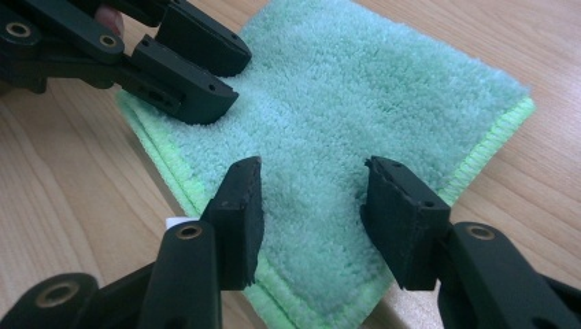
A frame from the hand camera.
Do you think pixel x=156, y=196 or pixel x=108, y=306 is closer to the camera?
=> Pixel x=108, y=306.
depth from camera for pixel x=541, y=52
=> 15.9 centimeters.
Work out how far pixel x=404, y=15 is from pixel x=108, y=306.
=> 20.5 centimeters.
